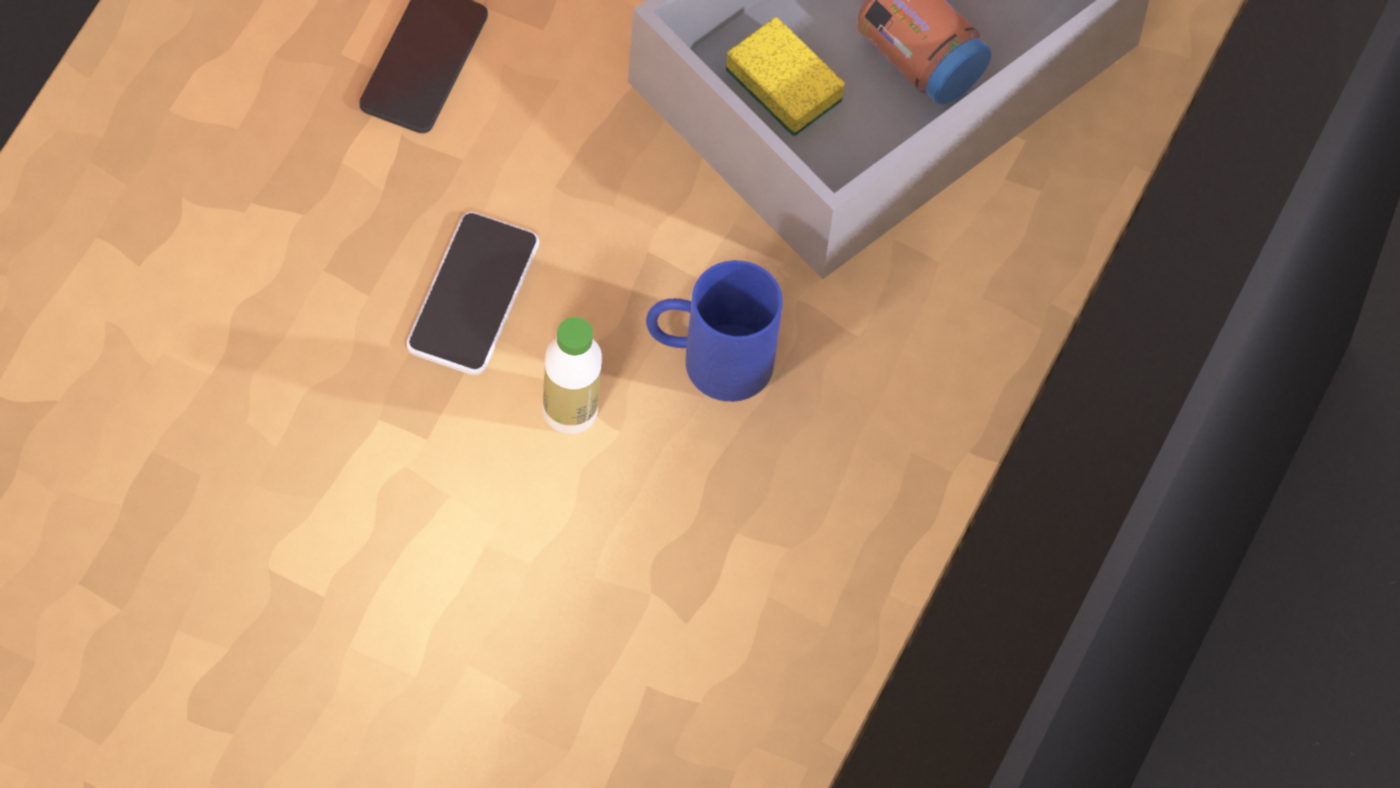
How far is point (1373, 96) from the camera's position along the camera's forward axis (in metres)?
4.35

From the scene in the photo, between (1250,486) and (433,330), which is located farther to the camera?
(1250,486)

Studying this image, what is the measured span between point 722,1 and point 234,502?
2.085ft

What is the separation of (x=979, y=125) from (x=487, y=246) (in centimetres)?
44.0

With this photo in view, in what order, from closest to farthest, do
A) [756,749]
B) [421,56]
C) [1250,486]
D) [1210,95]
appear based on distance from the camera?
[756,749]
[421,56]
[1250,486]
[1210,95]

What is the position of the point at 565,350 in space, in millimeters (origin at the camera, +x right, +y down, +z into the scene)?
(-112, -36, 4302)

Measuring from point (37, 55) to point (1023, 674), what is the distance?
127.5 cm

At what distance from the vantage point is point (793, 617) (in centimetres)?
434.0

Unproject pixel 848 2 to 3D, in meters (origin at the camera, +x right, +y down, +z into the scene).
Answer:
(0.133, -0.351, 4.628)

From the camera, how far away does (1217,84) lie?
18.640 ft

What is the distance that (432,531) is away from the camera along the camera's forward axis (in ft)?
14.30

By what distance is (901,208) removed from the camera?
177.33 inches

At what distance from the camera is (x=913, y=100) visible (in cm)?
458.3

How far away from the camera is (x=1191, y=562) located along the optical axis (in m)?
4.70

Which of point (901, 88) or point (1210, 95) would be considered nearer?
point (901, 88)

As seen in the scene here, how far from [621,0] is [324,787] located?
80.8 centimetres

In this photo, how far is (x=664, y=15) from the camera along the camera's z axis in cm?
450.0

